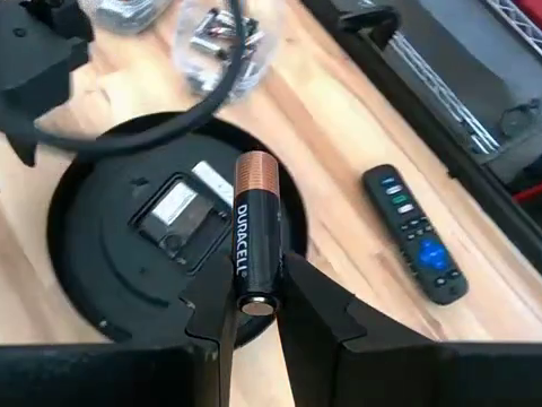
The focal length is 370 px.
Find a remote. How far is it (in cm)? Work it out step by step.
Location: (437, 273)
Edges: (372, 169), (454, 300)
Size in pixels = √((454 − 372)² + (300 − 169)²) = 155 px
True size ≈ 13.8 cm
Distance = focal length × true size ÷ size in pixels = 370 × 13.8 ÷ 155 = 32.9 cm
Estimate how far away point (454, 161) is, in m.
0.39
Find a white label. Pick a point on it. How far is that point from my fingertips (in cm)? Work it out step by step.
Where the fingertips would meet: pixel (255, 266), depth ≈ 10.9 cm
White label: pixel (178, 198), depth ≈ 29.5 cm
Ahead = object depth − fingertip depth = 29.5 − 10.9 = 18.6 cm
Right of the fingertips ≈ -4.3 cm
Down from the fingertips ≈ -2.3 cm
Straight-line distance = √(ahead² + right² + down²) = √(18.6² + (-4.3)² + (-2.3)²) = 19.2 cm
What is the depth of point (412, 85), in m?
0.41
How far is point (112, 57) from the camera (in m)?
0.39
